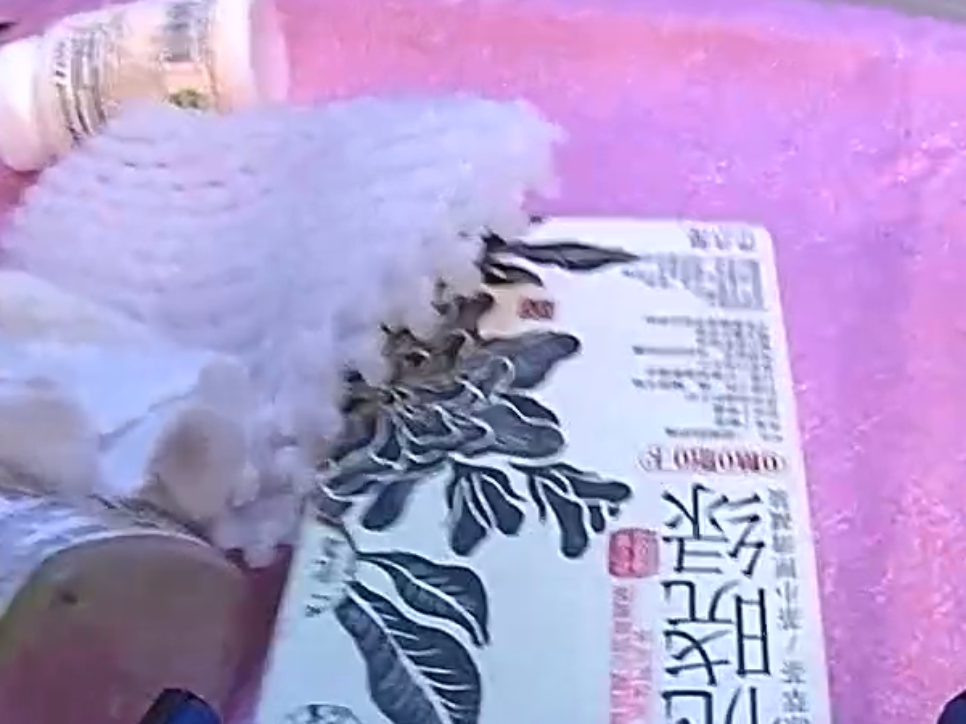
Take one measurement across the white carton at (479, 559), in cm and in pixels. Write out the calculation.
Real span ≈ 7.1 cm
Endpoints: (296, 552), (814, 572)
Apparent span = √((814 − 296)² + (572 − 552)²) = 518 px
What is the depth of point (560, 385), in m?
0.15
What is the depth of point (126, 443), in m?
0.12
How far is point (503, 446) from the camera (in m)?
0.14
